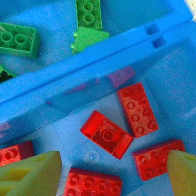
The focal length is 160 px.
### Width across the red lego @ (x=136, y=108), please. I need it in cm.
3.3 cm

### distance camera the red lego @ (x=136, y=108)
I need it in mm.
200 mm

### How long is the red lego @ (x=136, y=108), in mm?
63 mm

